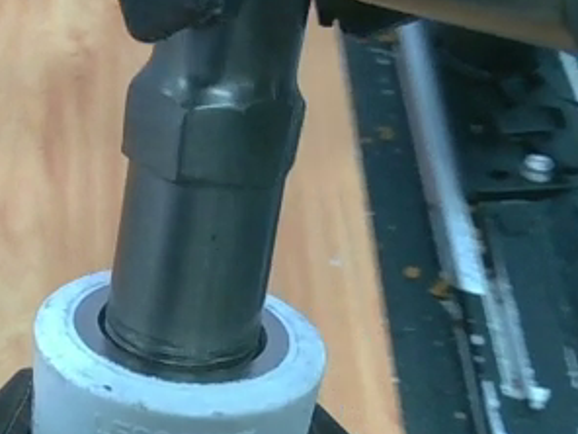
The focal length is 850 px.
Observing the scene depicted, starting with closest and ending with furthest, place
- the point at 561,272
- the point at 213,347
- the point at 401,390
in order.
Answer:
the point at 213,347
the point at 401,390
the point at 561,272

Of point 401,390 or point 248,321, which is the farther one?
point 401,390

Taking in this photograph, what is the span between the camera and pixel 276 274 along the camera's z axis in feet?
1.332

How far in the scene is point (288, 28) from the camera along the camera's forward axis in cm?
9.3

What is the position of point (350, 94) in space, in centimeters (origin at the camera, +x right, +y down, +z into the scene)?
(3.3, -6.9, 49.8)

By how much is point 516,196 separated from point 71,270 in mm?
223

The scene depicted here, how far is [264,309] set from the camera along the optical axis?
11.3 centimetres

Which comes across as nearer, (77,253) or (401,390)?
(401,390)

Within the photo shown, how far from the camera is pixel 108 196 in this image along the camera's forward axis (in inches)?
17.09

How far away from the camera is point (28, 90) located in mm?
480

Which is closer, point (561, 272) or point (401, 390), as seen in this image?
point (401, 390)

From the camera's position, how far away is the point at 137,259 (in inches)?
3.85

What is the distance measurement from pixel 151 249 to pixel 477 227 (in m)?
0.349

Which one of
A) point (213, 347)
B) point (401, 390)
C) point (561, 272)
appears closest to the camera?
point (213, 347)

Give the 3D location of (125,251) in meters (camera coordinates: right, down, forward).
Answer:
(-0.020, 0.004, 0.099)

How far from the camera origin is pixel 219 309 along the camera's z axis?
99 millimetres

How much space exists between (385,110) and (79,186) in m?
0.180

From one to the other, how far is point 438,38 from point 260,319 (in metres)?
0.412

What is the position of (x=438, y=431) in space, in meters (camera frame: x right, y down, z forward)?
(0.063, 0.093, 0.369)

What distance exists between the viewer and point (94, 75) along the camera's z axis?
48.8 cm

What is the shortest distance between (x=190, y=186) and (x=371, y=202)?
0.364 metres

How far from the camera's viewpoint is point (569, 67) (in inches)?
19.50

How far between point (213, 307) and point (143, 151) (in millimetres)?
20
